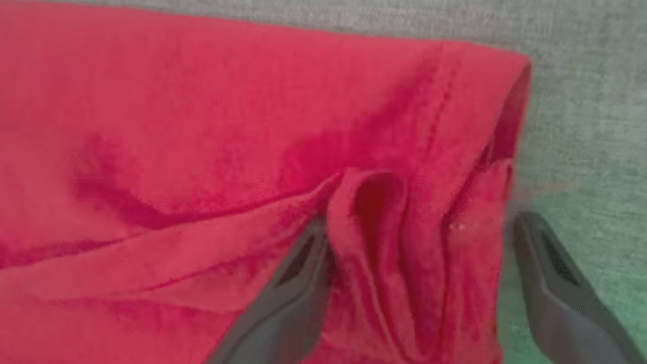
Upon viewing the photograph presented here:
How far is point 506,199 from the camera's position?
3.55 inches

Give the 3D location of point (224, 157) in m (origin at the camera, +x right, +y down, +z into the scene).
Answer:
(-0.025, -0.007, 0.120)

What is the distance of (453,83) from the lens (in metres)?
0.094

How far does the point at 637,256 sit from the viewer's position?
0.085 metres

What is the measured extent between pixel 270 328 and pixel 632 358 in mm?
57

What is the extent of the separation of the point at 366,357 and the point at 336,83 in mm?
66

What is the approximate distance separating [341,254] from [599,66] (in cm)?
7.4

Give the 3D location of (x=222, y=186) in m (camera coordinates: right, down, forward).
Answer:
(-0.025, 0.001, 0.121)

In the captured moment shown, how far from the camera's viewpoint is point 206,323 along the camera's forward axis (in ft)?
0.407

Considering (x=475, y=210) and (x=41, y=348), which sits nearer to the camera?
(x=475, y=210)

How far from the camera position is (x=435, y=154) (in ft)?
0.315

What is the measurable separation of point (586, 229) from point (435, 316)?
0.040 meters

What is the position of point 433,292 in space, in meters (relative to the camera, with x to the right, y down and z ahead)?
(0.025, 0.025, 0.096)

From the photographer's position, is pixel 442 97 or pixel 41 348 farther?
pixel 41 348

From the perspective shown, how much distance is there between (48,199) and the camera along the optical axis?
0.140 metres

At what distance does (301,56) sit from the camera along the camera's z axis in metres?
0.111

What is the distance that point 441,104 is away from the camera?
96 millimetres

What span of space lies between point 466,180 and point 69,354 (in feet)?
0.403

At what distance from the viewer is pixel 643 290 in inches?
3.33

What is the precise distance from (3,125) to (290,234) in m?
0.099

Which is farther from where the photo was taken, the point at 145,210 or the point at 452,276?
the point at 145,210
